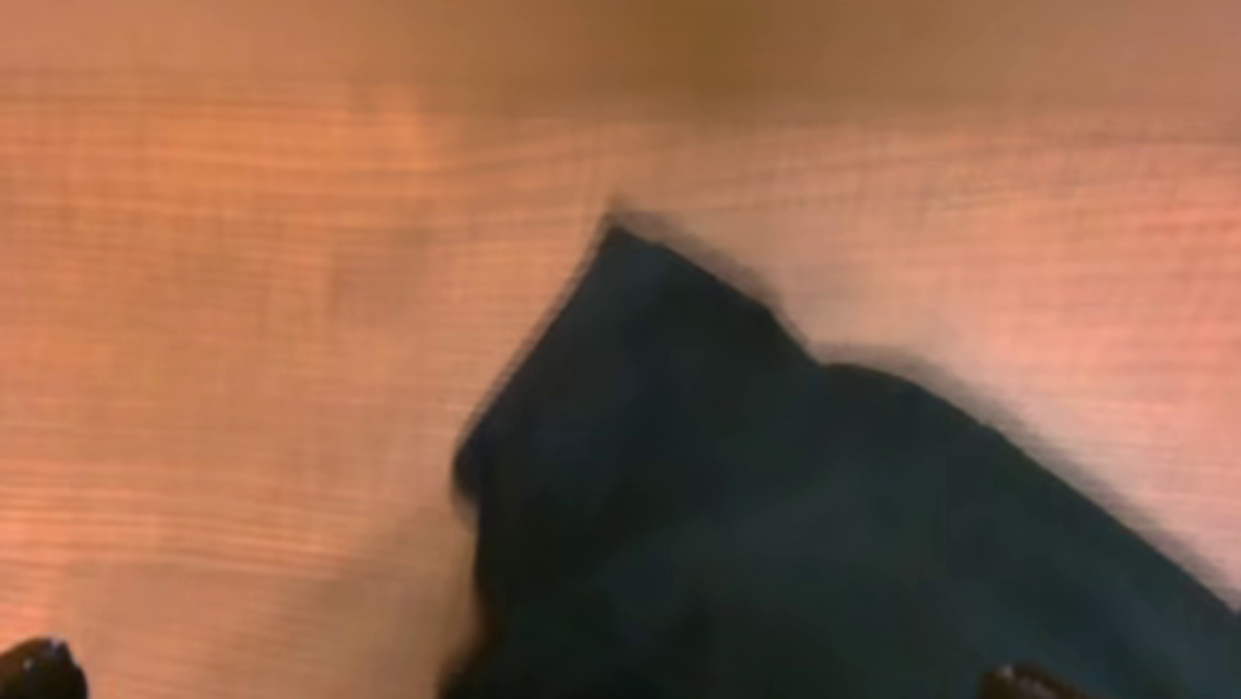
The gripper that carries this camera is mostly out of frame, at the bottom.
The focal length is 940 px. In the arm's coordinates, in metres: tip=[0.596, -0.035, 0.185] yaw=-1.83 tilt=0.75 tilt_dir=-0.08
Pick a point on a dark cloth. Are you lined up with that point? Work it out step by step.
Dark cloth: pixel (783, 547)
Spot straight below the gripper: (634, 658)
Gap right in the picture ≈ 0.041 m
Gap up in the picture ≈ 0.028 m
Picture right, in the arm's axes = (cos(yaw), sin(yaw)) = (cos(-1.83), sin(-1.83)) = (-0.256, -0.967)
Picture up, in the arm's axes = (-sin(yaw), cos(yaw)) = (0.967, -0.256)
Move = gap right × picture right + gap up × picture up = 0.041 × (-0.256, -0.967) + 0.028 × (0.967, -0.256) = (0.017, -0.047) m
Target = tip + move = (0.596, -0.035) + (0.017, -0.047) = (0.613, -0.082) m
Length of the move = √(0.017² + (-0.047)²) = 0.050 m
Lined up (within 0.02 m)? 0.050 ≥ 0.02, so no
